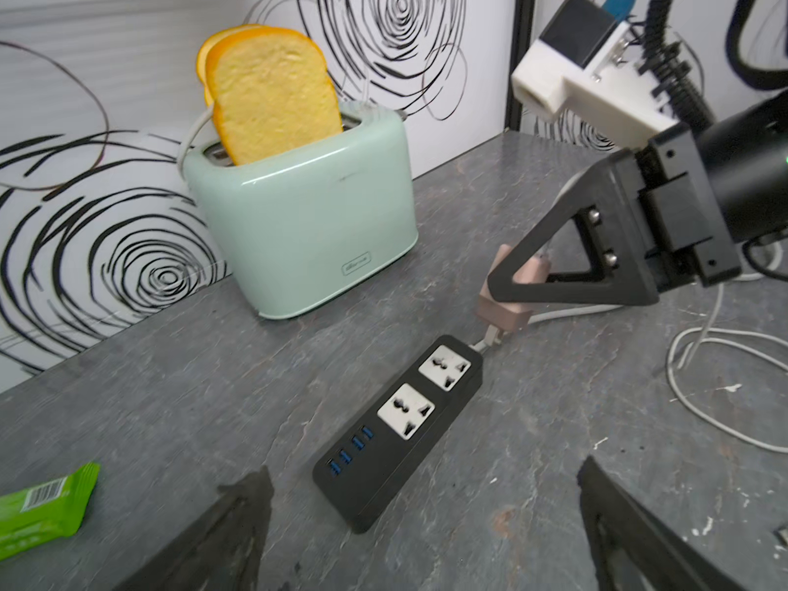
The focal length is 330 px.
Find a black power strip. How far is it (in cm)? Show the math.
Pixel: (374, 456)
Opposite edges: (334, 506), (464, 343)
Size in the image = √((464 - 334)² + (506 - 343)²) = 208 px
Real size ≈ 15.5 cm
Distance from the camera = focal length × real size / size in the image = 330 × 15.5 / 208 = 24.6 cm
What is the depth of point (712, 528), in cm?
21.9
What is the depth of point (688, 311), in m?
0.351
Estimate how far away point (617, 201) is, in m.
0.150
